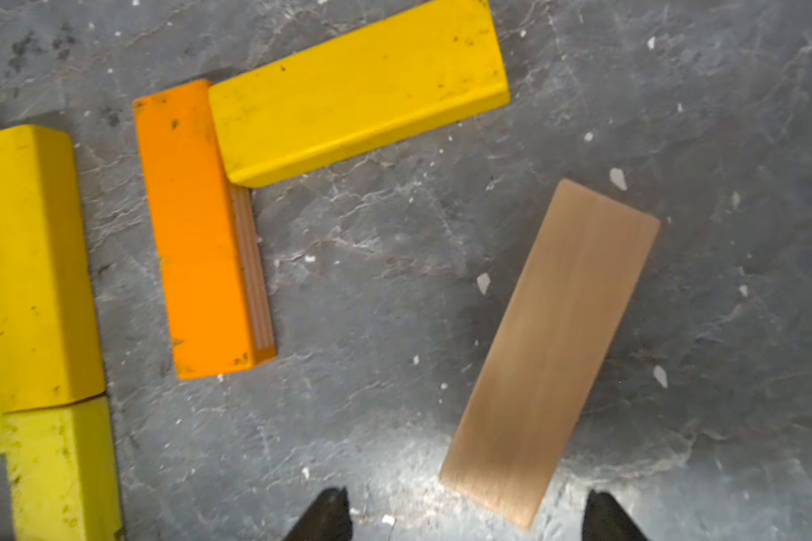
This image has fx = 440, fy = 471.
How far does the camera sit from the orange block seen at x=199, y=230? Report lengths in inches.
The depth is 5.5 inches.
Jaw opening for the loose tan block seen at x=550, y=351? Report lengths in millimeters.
About 29 millimeters across.
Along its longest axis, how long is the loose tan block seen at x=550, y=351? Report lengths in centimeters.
Looks like 8.7 centimeters.
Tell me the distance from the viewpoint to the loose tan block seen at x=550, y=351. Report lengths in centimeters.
Roughly 12.2 centimeters.
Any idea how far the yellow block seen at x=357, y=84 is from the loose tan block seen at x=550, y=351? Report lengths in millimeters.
Around 90 millimeters.
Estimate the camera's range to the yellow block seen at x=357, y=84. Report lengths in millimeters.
I'd say 129 millimeters.
